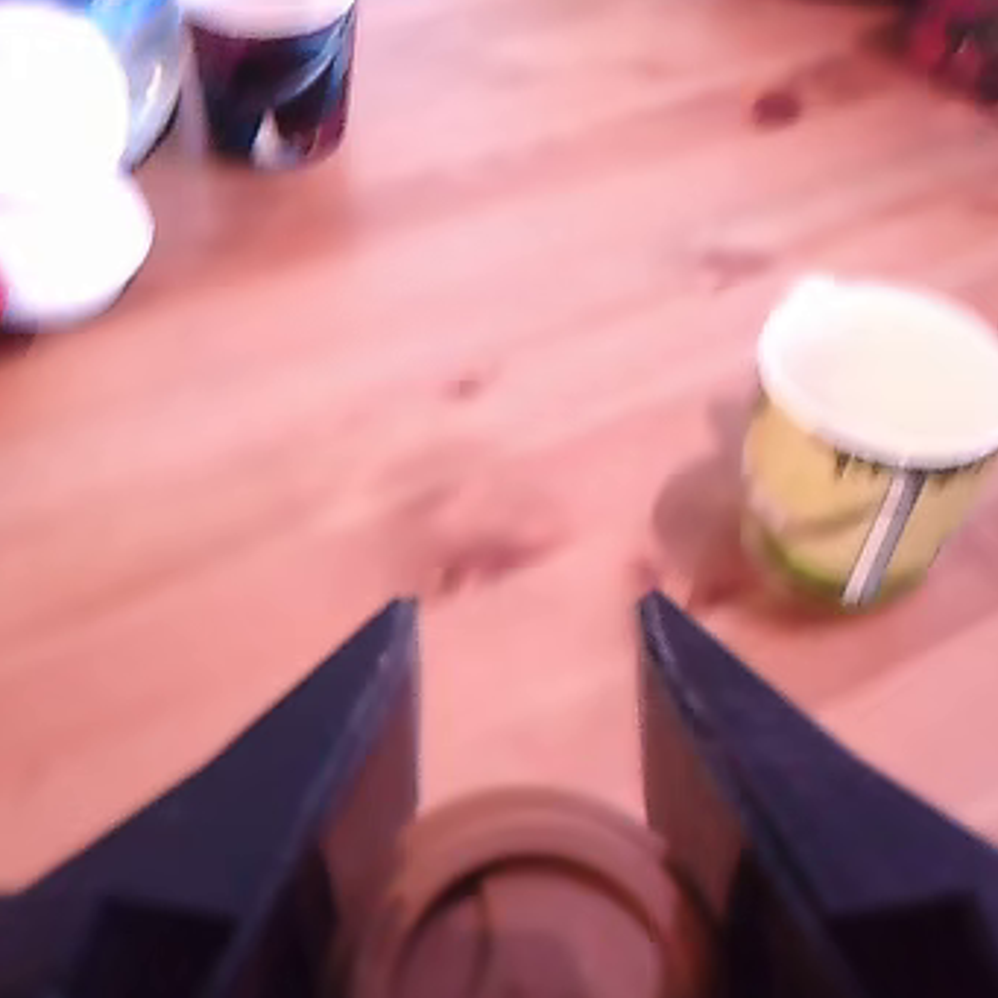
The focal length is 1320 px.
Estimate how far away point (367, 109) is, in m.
0.679
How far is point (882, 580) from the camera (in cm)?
44.0
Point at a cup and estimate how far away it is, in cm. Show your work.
Position in the image: (891, 390)
Endpoints: (776, 572), (937, 296)
Size in the image = sqrt((937 - 776)^2 + (572 - 296)^2) = 320 px
Actual size: about 10.9 cm
Distance from the camera = focal length * actual size / size in the image = 1320 * 10.9 / 320 = 45.0 cm
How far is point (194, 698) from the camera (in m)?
0.415
